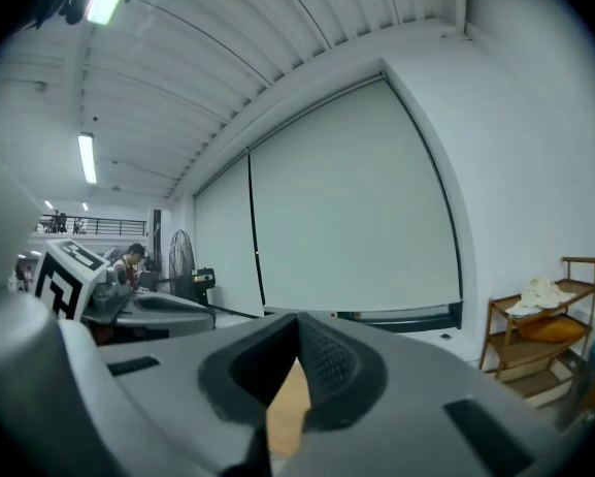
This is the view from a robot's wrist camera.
<question>Which is farther from the spot the photo was taken from, pixel x=185, y=325 or pixel x=392, y=298?</question>
<answer>Pixel x=392, y=298.</answer>
<question>what depth is pixel x=266, y=286 at
Roughly is fine.</question>
<answer>1.6 m.</answer>
<question>How far off is pixel x=363, y=173 from whoever took this picture? Roughly is fine.</question>
<answer>1.1 m.</answer>
<question>How far is pixel x=253, y=253 from where the picture was taken? Roughly is fine.</question>
<answer>1.8 m.</answer>
<question>how far away is pixel x=203, y=192 from the camera in this shot
Roughly is fine.</question>
<answer>2.6 m.</answer>
